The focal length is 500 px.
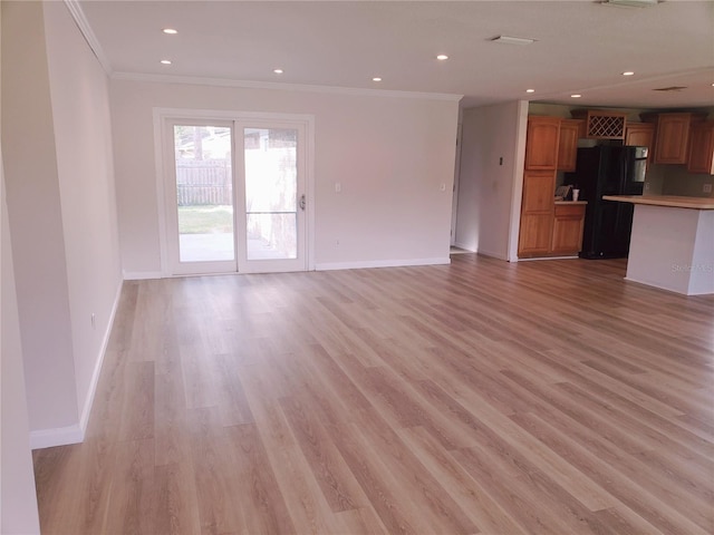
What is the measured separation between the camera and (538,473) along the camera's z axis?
8.08ft

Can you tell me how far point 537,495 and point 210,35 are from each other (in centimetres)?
403

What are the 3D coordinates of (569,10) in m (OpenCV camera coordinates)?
(1.42, -1.72, 3.32)

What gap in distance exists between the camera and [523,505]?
7.29 feet

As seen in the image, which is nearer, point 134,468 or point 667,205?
point 134,468

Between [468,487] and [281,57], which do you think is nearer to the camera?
[468,487]

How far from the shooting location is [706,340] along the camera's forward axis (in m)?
4.43

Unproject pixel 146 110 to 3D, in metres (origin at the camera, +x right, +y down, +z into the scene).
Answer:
(-2.55, -1.90, 6.02)

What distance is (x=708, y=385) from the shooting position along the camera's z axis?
351 cm

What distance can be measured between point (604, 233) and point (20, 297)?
334 inches

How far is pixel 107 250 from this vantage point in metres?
4.70

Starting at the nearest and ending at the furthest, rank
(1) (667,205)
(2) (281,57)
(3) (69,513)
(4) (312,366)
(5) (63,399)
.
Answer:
(3) (69,513)
(5) (63,399)
(4) (312,366)
(2) (281,57)
(1) (667,205)

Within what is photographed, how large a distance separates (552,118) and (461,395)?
6.16 m

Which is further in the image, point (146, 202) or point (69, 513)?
point (146, 202)

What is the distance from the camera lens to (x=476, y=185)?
351 inches

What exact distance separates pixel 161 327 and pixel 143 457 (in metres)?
2.18

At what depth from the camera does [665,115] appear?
877cm

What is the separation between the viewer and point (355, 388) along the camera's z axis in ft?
11.1

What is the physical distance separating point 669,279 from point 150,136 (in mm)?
6700

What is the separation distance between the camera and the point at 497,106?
324 inches

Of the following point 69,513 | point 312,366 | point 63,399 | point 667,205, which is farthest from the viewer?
point 667,205

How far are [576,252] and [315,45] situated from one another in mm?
6293

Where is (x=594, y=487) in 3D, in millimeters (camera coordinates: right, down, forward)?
(1123, 1044, 2354)
